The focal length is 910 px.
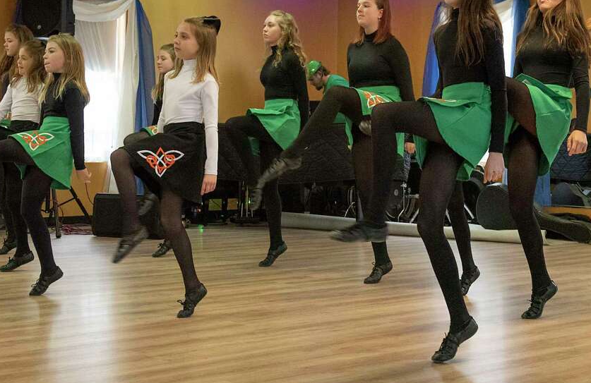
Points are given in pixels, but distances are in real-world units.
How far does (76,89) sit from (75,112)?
12 cm

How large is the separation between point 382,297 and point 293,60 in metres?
1.64

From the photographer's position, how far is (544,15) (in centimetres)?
410

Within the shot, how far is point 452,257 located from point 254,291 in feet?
5.61

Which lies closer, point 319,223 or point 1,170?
point 1,170

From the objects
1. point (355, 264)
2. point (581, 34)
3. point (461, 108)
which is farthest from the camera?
point (355, 264)

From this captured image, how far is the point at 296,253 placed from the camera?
21.3ft

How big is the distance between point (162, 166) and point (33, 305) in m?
0.98

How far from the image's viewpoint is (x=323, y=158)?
7.66m

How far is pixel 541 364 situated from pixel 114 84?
6.90m

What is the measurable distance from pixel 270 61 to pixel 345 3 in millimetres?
5694

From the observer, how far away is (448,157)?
3.08m

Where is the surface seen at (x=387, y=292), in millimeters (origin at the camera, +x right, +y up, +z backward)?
(476, -519, -4702)

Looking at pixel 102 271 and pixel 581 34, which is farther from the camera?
pixel 102 271

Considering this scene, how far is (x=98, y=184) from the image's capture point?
30.1ft

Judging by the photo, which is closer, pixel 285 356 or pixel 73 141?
pixel 285 356

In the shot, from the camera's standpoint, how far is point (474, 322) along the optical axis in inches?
123

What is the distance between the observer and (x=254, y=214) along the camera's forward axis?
9.25 meters

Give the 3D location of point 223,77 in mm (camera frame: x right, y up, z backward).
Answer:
(-797, 1259, -10077)

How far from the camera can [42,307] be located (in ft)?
13.6

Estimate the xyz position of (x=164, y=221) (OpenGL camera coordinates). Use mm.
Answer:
(-548, -123, -3822)

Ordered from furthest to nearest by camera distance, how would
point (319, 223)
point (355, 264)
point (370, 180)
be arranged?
point (319, 223), point (355, 264), point (370, 180)

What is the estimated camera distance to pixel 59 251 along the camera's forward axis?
6.51 m
